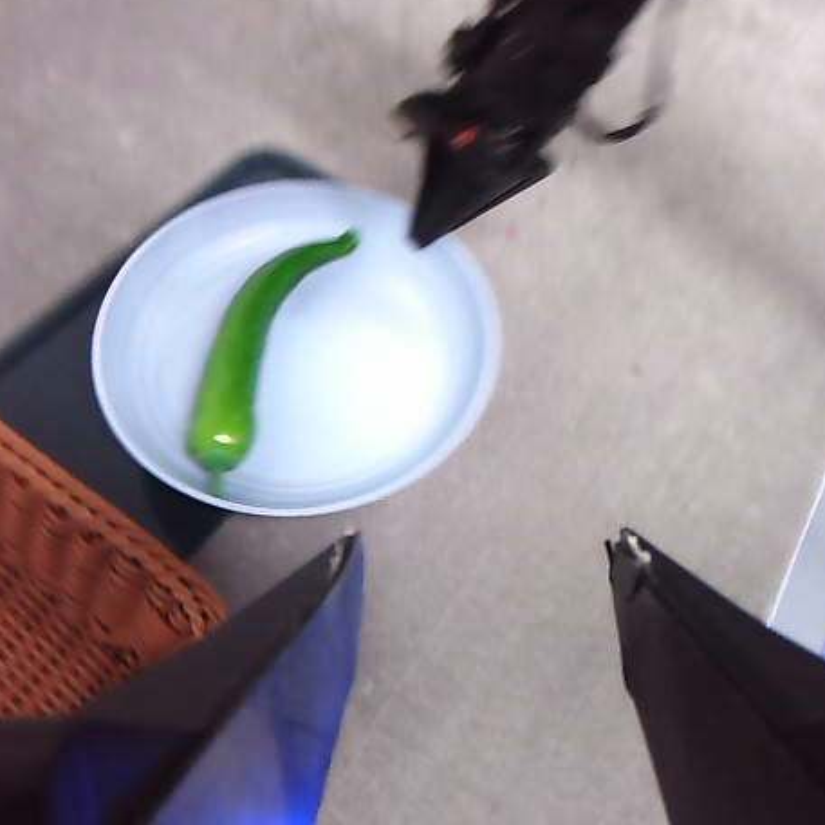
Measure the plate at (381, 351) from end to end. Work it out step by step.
Real size ≈ 21.7 cm
Opposite edges: (92, 348), (499, 348)
Apparent size = 499 - 92 = 407 px
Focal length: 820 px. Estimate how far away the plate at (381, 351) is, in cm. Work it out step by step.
Distance = focal length · real size / apparent size = 820 · 21.7 / 407 = 43.7 cm
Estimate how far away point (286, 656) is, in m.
0.093
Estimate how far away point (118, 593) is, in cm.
35.5
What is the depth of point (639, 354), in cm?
51.6
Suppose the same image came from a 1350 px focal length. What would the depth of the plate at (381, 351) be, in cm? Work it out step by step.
Distance = focal length · real size / apparent size = 1350 · 21.7 / 407 = 72.0 cm
